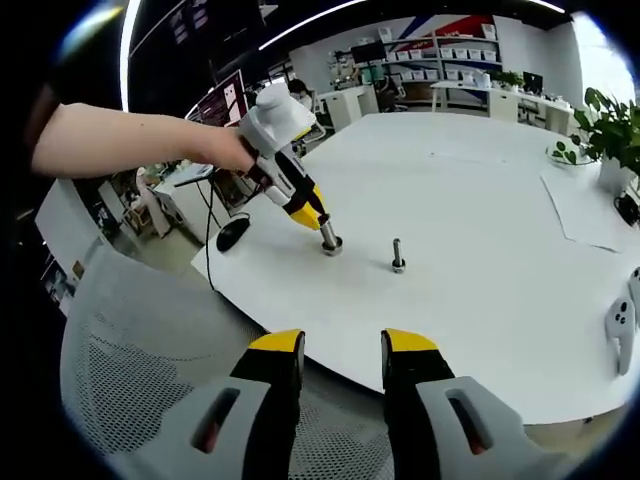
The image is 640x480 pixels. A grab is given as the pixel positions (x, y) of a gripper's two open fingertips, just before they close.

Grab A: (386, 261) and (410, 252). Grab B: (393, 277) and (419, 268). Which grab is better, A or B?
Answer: A

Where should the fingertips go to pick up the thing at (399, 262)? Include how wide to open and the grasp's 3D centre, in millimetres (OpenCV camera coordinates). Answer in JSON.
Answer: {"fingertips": [[385, 258], [410, 255]], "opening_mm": 35, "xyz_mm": [89, 24, 287]}

